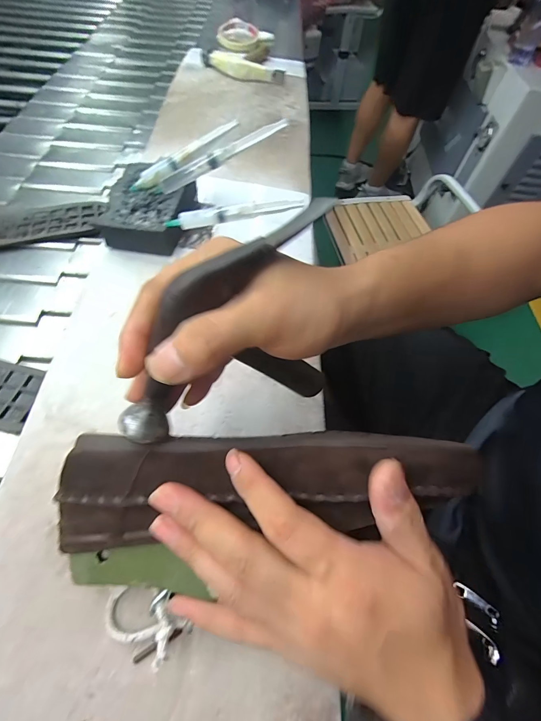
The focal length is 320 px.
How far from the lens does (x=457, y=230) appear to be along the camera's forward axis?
10.00 inches

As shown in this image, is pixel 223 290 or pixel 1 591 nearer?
pixel 223 290

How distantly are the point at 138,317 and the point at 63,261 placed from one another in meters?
0.35

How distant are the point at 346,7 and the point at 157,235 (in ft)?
7.75

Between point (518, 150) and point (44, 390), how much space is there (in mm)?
1485

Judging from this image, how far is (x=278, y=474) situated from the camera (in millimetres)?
183

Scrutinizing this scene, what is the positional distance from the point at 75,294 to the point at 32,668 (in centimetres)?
35.6

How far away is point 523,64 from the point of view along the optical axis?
1.00m

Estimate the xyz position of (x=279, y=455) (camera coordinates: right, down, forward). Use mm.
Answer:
(6, 57, 190)

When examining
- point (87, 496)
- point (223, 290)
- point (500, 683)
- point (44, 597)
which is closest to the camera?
point (223, 290)

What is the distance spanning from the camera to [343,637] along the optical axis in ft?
0.49

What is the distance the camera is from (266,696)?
0.19m

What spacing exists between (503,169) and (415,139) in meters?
0.59

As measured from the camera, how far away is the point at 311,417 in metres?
0.29

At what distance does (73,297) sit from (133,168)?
176 millimetres

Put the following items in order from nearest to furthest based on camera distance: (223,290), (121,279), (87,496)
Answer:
(223,290)
(87,496)
(121,279)

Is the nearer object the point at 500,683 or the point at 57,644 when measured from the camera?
the point at 57,644

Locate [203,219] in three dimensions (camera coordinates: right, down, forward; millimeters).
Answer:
(-70, -151, 343)

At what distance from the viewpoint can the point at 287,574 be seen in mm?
154

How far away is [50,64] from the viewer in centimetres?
74.9

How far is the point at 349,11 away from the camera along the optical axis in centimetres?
179.7

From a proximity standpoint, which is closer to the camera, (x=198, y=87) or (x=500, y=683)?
(x=500, y=683)

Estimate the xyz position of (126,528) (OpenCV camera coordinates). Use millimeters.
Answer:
(-83, 97, 186)
